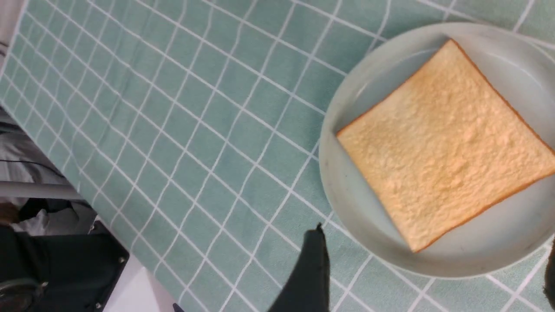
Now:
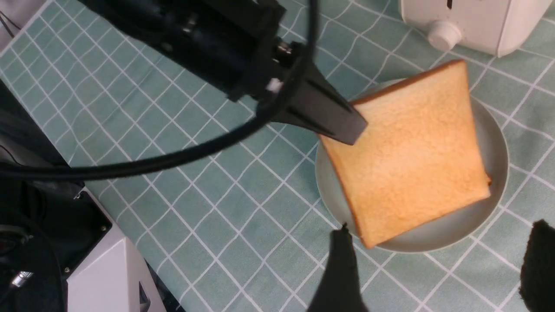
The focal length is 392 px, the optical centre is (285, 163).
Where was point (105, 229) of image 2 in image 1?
[123, 260]
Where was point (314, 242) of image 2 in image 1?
[336, 263]
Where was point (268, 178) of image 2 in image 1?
[272, 188]
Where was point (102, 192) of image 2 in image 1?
[113, 220]
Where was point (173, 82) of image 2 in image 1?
[153, 84]
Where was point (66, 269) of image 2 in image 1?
[98, 305]
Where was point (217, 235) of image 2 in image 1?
[231, 260]
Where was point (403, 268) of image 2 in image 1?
[451, 291]
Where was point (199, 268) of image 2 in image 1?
[219, 299]
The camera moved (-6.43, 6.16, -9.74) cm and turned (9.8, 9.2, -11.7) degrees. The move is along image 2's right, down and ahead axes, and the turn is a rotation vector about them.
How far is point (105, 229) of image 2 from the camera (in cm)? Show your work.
Match in image 1: (123, 260)
Lens distortion: small
Without the rotation = (123, 260) rotated by (-9.8, -9.2, 11.7) degrees = (5, 299)
Parallax in x = 5 - 105 = -100 px
Pixels from centre = 5 - 285 = -280 px
Depth = (focal length × move right - pixels from centre × move ahead) / parallax = (392 × (-6.43) - (-280) × (-9.74)) / (-100) = (-2520.56 - 2727.2) / (-100) = -5247.76 / (-100) = 52.5 cm
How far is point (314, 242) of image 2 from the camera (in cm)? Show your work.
Match in image 1: (336, 263)
Lens distortion: small
Without the rotation = (336, 263) rotated by (-9.8, -9.2, 11.7) degrees = (245, 340)
Parallax in y = 340 - 242 = 98 px
Pixels from centre = 340 - 163 = 177 px
Depth = (focal length × move down - pixels from centre × move ahead) / parallax = (392 × 6.16 - 177 × (-9.74)) / 98 = (2414.72 - (-1723.98)) / 98 = 4138.7 / 98 = 42.2 cm
